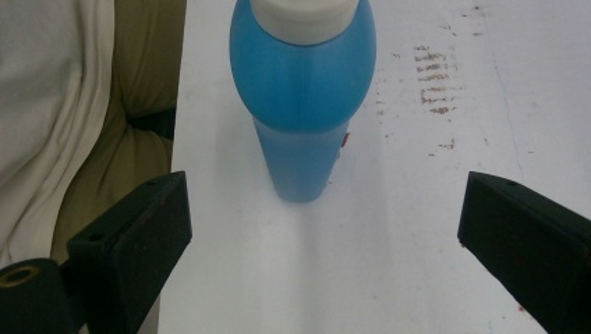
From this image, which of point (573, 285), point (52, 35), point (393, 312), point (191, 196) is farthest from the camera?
point (52, 35)

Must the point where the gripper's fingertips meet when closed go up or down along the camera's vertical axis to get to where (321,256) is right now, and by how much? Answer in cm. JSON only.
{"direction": "down", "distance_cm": 6.5}

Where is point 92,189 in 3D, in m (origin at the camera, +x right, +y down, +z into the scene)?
(-0.221, 0.026, 0.328)

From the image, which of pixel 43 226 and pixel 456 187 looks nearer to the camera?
pixel 456 187

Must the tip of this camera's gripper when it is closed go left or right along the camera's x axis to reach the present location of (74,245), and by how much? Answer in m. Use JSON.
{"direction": "left", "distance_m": 0.051}

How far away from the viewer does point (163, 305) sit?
231mm

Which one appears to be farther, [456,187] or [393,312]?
[456,187]

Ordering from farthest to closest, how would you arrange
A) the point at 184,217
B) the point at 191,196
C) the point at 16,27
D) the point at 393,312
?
the point at 16,27 > the point at 191,196 > the point at 393,312 > the point at 184,217

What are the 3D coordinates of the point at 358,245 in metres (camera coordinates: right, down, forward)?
(0.051, 0.064, 0.243)

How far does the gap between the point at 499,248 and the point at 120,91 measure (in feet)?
1.47

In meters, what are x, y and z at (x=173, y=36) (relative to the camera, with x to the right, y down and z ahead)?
(-0.166, -0.178, 0.413)

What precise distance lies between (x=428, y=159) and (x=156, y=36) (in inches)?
14.71

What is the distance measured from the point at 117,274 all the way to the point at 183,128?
22.6cm

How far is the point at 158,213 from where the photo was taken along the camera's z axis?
0.248 feet

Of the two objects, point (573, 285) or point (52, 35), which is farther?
point (52, 35)

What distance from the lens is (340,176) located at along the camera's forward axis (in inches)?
10.16

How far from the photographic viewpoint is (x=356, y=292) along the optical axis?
233 millimetres

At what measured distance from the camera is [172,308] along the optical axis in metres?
0.23

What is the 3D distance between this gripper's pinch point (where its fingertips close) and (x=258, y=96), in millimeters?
38

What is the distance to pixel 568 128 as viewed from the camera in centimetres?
27.0

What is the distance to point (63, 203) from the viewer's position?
0.32 meters

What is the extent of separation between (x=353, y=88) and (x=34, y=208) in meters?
0.36

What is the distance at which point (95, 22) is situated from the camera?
1.227ft

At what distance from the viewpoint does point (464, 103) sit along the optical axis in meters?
0.28

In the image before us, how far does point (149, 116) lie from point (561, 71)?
50.7 centimetres

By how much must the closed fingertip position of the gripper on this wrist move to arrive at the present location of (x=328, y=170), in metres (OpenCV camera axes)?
(0.010, -0.004, 0.062)

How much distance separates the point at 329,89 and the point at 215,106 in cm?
20.0
